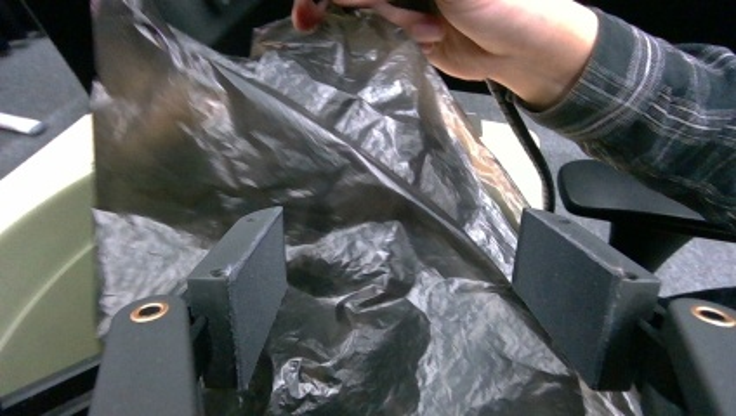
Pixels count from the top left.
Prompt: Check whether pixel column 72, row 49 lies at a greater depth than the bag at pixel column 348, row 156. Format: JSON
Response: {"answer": true}

